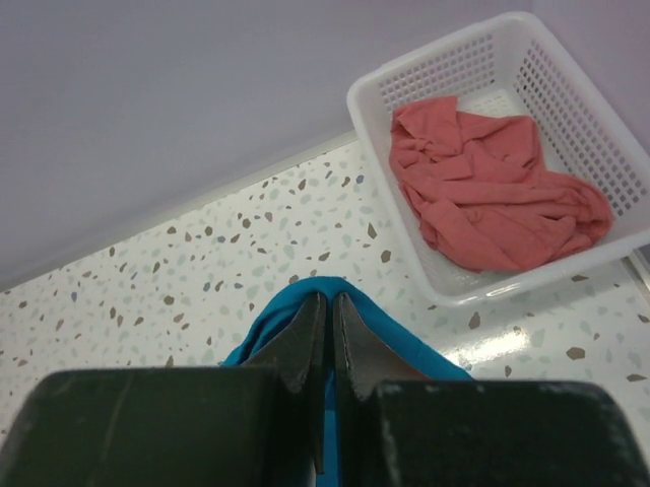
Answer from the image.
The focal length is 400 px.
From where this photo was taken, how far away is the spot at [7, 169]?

55.8 centimetres

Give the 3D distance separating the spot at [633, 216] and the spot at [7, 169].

80.0 centimetres

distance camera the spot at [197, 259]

66.0 centimetres

